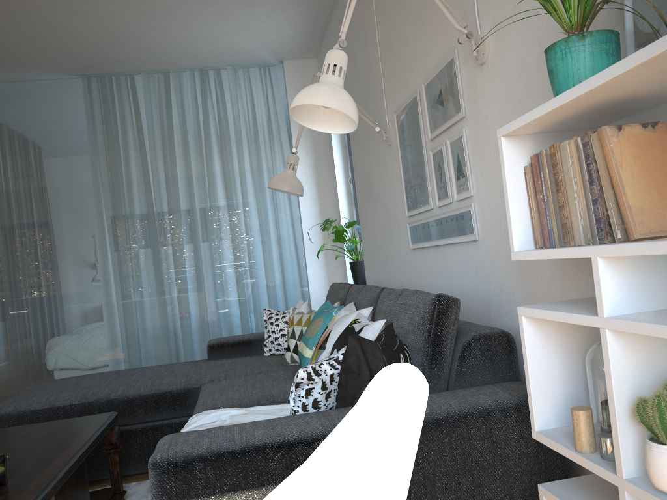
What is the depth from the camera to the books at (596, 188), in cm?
105.9
